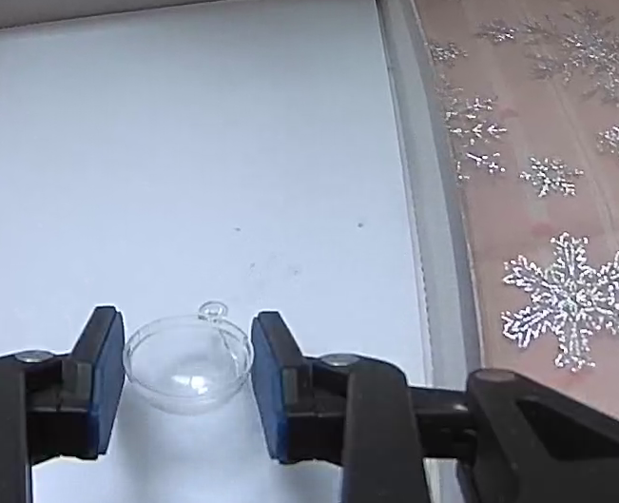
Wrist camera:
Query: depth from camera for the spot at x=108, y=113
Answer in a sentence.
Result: It's 24.5 cm away.
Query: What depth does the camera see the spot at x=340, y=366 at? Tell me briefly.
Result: Close to 10.5 cm.
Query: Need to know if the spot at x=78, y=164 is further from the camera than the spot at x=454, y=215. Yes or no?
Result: yes
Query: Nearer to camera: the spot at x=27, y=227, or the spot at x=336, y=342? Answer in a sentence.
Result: The spot at x=336, y=342 is nearer the lens.
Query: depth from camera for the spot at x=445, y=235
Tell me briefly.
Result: Roughly 17.2 cm.
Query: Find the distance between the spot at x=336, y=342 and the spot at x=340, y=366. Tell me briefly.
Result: Around 7.9 cm, point to point.
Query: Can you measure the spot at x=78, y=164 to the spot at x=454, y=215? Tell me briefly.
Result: roughly 13.0 cm
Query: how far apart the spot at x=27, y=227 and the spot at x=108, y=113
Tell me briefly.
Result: Close to 5.6 cm.
